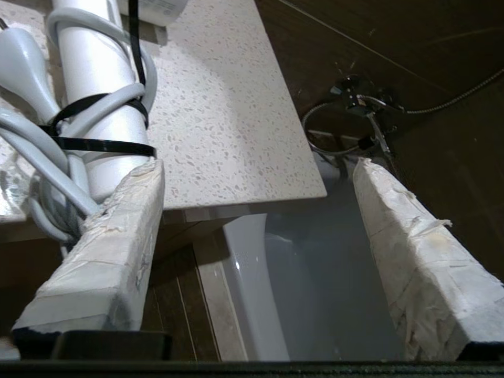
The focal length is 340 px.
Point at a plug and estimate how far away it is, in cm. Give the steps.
Location: (11, 58)
Edge pixels: (1, 86), (39, 48)
Apparent size = sqrt((39 - 1)^2 + (86 - 48)^2) = 54 px
True size: about 2.8 cm
Depth = focal length * true size / apparent size = 340 * 2.8 / 54 = 17.6 cm
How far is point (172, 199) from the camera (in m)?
0.230
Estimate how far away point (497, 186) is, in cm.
96.8
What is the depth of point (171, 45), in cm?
29.5
